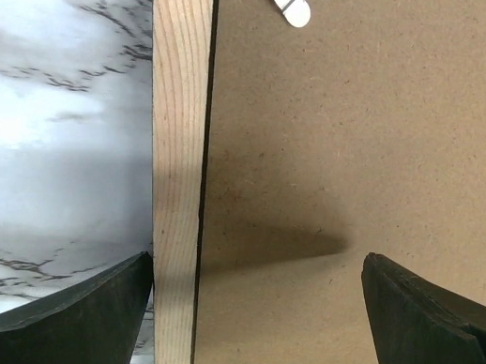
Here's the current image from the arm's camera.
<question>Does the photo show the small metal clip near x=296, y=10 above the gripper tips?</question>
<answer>yes</answer>
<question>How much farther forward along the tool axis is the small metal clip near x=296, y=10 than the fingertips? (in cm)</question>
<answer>approx. 4.5 centimetres</answer>
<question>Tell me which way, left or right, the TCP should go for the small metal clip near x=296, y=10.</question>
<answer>right</answer>
